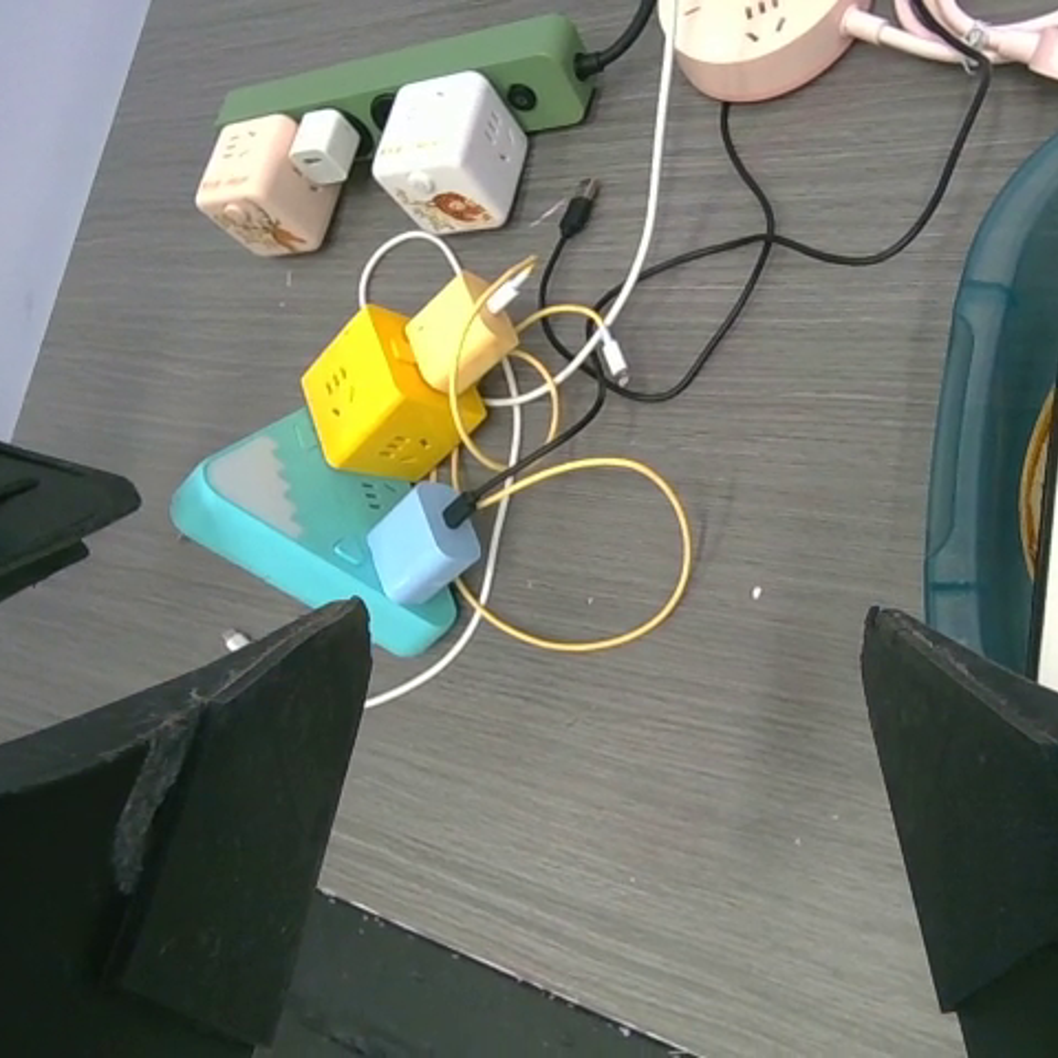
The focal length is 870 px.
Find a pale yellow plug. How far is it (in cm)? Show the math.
Pixel: (433, 331)
Edges: (430, 302), (491, 369)
Span in the image = sqrt((491 - 430)**2 + (369 - 302)**2) = 91 px
Actual span ~ 4.3 cm
Depth = focal length * actual span / span in the image = 870 * 4.3 / 91 = 41.1 cm
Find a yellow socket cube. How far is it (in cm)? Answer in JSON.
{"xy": [384, 424], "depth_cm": 40.6}
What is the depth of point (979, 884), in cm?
10.0
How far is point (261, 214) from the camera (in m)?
0.49
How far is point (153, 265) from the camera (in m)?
0.61
